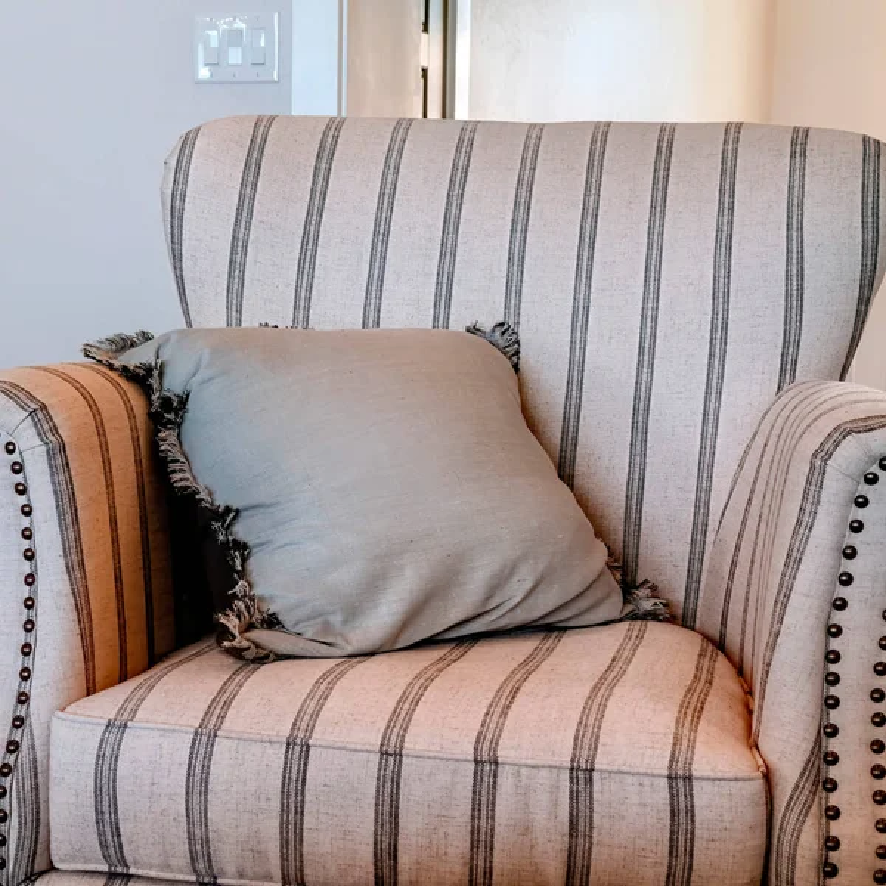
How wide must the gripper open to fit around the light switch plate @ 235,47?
0.14 metres
